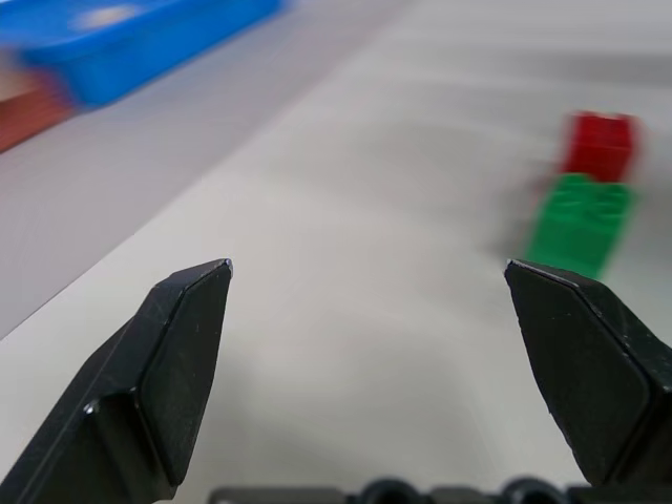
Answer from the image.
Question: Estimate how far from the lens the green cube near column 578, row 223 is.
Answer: 159 mm

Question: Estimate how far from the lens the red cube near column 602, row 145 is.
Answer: 194 mm

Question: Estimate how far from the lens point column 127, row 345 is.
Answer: 64 mm

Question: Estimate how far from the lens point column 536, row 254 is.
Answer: 175 mm

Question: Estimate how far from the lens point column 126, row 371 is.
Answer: 60 mm

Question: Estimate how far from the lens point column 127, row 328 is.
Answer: 67 mm

